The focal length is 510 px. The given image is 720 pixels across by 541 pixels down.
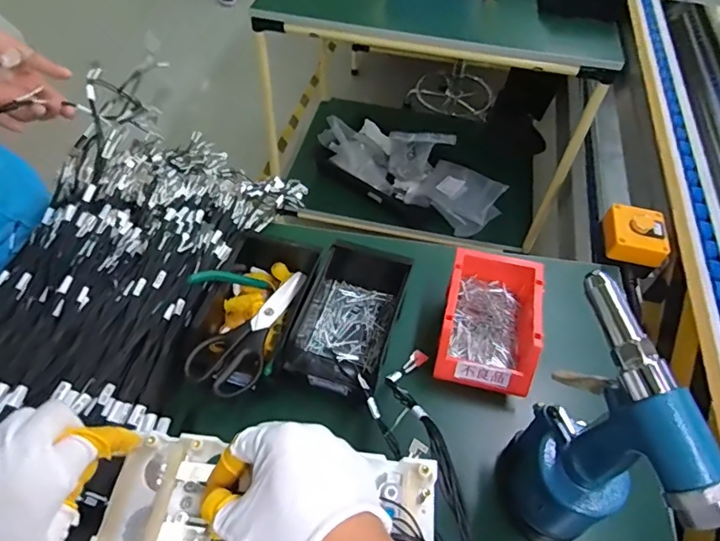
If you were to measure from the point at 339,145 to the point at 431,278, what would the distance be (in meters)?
1.129

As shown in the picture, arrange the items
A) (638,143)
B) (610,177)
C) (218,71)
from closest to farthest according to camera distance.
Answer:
(638,143) < (610,177) < (218,71)

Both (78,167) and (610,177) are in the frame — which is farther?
(610,177)

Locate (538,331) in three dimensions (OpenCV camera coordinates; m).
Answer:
(0.198, 0.068, 0.566)

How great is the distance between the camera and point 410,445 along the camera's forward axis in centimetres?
49.9

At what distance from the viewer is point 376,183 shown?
1725mm

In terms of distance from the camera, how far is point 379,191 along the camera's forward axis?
1723 millimetres

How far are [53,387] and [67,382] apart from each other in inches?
0.54

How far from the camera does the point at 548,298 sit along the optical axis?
80.4 centimetres

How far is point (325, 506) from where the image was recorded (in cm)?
30.0

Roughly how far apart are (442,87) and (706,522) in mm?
2430

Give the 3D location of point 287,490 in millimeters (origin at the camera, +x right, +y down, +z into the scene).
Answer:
(-44, 131, 306)

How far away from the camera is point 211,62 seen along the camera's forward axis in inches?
96.48

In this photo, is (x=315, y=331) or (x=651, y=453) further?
(x=315, y=331)

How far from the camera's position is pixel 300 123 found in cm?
230.9

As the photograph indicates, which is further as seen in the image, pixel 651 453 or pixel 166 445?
pixel 166 445

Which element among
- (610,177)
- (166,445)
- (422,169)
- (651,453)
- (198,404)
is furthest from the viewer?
(422,169)

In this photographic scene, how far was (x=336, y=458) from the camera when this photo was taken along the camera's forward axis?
1.114 feet

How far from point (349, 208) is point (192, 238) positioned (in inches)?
44.34

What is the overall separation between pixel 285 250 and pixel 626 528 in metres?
0.534

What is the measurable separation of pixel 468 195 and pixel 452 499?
1.413 meters

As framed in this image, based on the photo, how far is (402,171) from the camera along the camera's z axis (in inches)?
69.37

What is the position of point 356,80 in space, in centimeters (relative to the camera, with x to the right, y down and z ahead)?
(-1.9, -97.4, 261.6)
